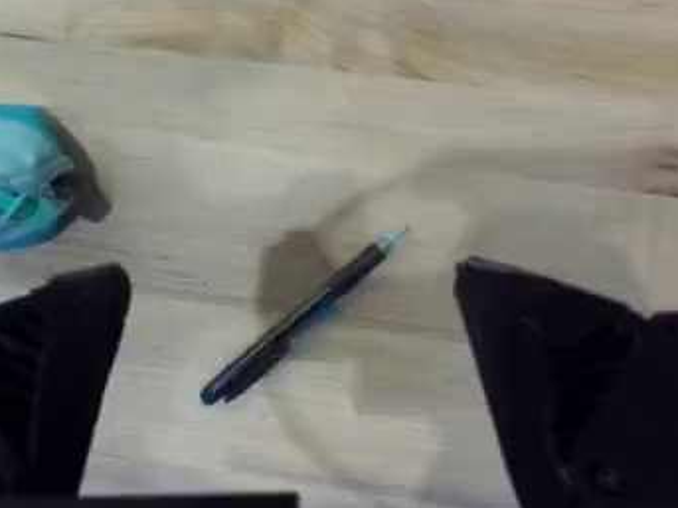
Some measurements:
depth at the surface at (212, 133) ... 0.396 m
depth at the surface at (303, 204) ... 0.396 m
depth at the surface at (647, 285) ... 0.389 m
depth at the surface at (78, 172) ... 0.398 m
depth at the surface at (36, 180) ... 0.350 m
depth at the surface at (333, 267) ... 0.396 m
